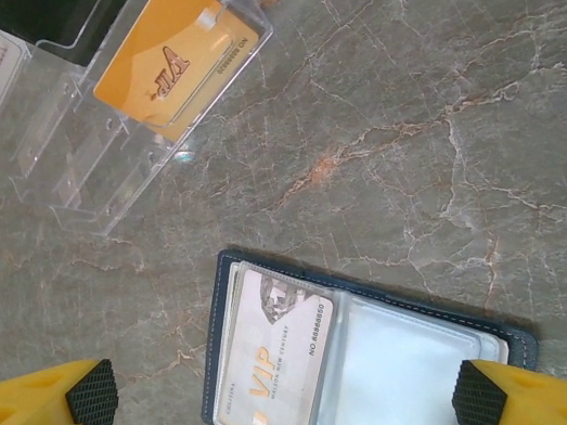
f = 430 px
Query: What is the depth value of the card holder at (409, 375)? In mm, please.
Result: 170 mm
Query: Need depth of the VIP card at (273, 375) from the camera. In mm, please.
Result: 210 mm
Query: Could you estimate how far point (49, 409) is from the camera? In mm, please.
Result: 68 mm
